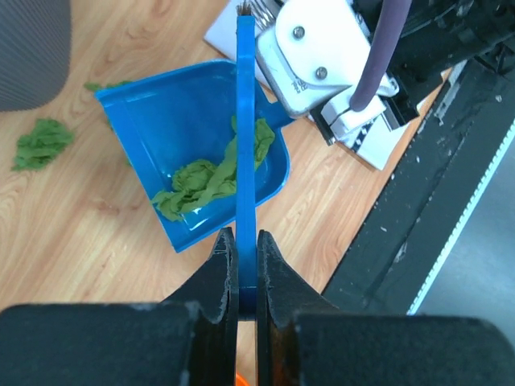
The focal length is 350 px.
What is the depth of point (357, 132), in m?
0.450
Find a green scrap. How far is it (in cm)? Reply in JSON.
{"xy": [43, 144], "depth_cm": 38.4}
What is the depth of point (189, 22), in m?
0.421
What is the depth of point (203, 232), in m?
0.247
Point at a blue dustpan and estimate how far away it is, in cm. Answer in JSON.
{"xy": [170, 110], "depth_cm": 26.2}
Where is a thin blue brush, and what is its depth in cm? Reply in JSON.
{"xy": [246, 217], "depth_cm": 12.8}
